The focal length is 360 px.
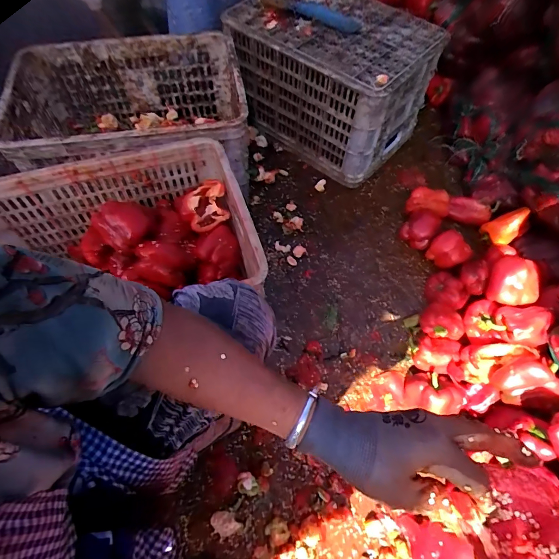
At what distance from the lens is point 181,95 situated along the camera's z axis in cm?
100.6

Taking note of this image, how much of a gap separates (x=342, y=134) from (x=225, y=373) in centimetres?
80.6

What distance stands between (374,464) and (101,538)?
287 millimetres

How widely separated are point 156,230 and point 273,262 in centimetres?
33.3

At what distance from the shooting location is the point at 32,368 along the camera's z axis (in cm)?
21.9

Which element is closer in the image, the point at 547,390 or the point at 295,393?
the point at 295,393

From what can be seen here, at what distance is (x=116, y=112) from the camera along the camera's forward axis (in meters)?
1.011

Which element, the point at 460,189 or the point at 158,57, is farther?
the point at 460,189

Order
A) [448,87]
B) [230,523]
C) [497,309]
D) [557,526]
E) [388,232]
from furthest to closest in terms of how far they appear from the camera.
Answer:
[448,87], [388,232], [497,309], [230,523], [557,526]

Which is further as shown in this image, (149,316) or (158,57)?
(158,57)

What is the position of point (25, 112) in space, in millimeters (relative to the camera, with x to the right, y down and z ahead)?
(-597, -392, 831)

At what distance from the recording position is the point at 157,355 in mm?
301

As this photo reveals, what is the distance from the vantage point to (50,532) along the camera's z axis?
0.262m

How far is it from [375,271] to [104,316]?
30.30 inches

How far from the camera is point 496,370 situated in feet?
2.348

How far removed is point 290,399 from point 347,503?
48.4 cm

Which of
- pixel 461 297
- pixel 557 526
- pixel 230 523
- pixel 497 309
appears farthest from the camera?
pixel 461 297

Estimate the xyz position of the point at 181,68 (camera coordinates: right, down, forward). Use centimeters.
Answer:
(-25.6, -55.2, 93.8)

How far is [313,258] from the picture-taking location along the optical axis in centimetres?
93.3

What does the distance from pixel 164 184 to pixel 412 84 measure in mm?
673

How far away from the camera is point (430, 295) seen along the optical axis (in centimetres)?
87.0

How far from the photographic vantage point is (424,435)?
0.908 ft

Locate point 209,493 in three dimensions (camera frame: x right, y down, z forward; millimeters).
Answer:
(-133, 405, 670)
